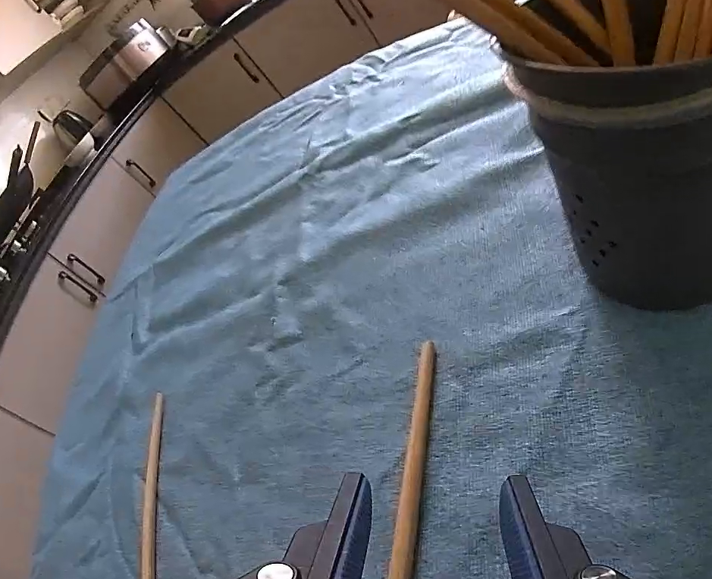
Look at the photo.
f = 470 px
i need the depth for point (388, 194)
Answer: 10.8 in
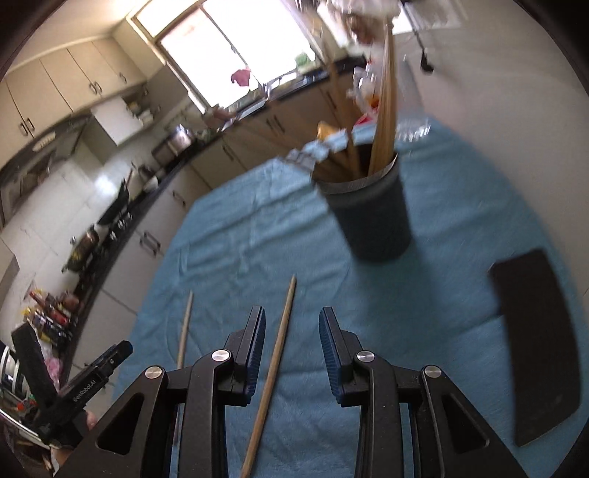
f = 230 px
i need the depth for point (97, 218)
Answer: 47.5 in
